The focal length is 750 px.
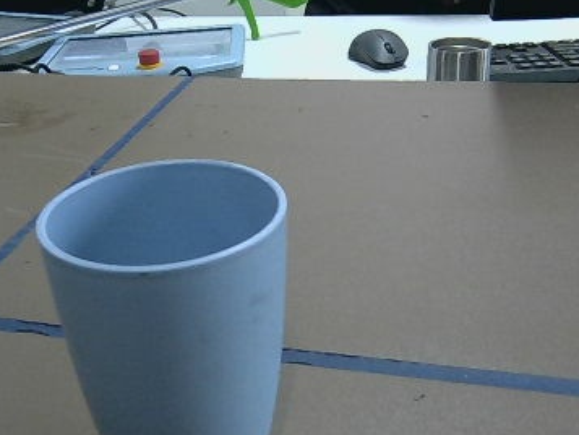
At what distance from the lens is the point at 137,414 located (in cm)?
23.3

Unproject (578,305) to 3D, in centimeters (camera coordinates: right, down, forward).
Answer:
(13.8, 4.2, 36.7)

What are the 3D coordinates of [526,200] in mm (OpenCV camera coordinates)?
(144, -10, 466)

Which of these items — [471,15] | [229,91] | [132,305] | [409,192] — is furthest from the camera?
[471,15]

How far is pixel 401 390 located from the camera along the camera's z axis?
31.6cm

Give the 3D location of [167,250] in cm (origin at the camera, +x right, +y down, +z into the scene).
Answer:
(-4.4, 1.2, 27.1)

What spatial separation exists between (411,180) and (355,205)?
0.052m

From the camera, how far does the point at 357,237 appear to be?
43.3 centimetres

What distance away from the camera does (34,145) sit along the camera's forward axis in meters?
0.582

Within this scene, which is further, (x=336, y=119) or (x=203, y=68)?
(x=203, y=68)

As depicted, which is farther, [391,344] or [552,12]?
[552,12]

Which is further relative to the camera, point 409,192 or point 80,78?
point 80,78

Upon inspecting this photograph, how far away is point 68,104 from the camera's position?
0.663 meters

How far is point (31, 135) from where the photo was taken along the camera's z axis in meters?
0.601

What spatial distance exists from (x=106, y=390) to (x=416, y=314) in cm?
17.8

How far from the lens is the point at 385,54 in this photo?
1.054 meters

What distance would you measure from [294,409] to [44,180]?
29.6 cm

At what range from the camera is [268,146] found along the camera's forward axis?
56.0 centimetres

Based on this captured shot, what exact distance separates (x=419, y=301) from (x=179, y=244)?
150 millimetres

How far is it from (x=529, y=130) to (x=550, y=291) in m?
0.220

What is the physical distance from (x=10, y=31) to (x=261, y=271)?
1162mm

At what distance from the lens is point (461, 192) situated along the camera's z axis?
47.8cm

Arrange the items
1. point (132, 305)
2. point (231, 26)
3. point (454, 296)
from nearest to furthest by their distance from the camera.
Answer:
point (132, 305), point (454, 296), point (231, 26)
